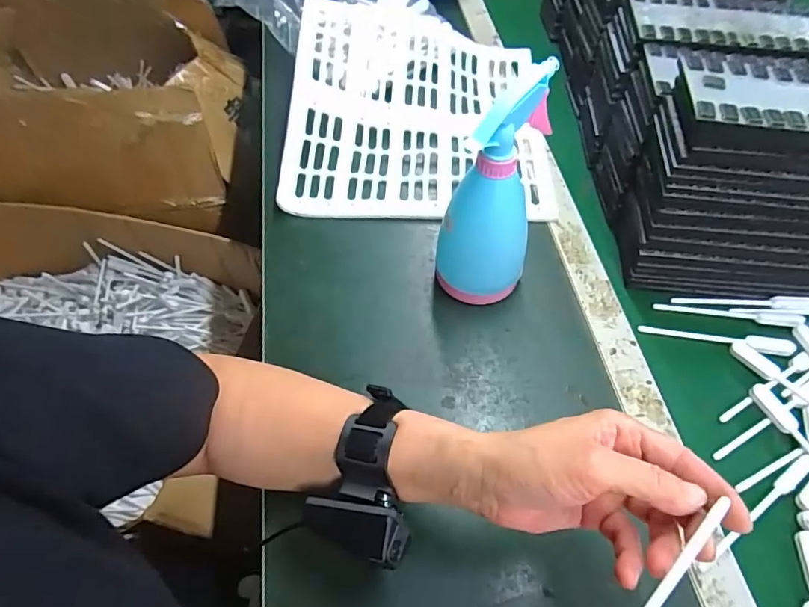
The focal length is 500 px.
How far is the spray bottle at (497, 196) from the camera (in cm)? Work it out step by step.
Opposite edges: (534, 66), (494, 303)
Actual span: about 20.4 cm
Span in the image = sqrt((534 - 494)^2 + (303 - 66)^2) = 240 px
Distance from the camera = focal length * actual span / span in the image = 500 * 20.4 / 240 = 42.5 cm
